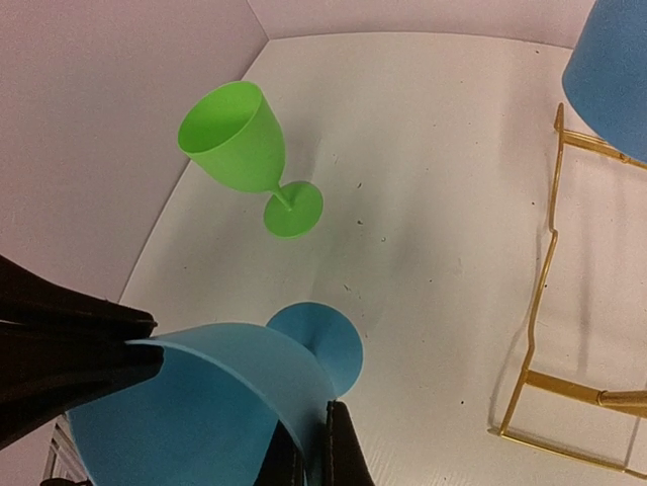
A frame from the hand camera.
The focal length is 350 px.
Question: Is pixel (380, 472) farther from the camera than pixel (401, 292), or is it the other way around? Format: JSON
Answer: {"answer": "pixel (401, 292)"}

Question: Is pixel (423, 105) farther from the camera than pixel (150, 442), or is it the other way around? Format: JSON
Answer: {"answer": "pixel (423, 105)"}

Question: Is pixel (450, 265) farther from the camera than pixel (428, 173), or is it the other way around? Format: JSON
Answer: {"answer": "pixel (428, 173)"}

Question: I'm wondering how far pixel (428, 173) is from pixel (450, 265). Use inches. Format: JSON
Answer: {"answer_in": 4.4}

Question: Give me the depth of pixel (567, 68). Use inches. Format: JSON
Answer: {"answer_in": 5.6}

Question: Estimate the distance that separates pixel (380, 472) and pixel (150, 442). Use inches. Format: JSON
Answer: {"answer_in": 9.0}

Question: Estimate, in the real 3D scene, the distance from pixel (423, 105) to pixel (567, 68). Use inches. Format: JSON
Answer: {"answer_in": 11.0}

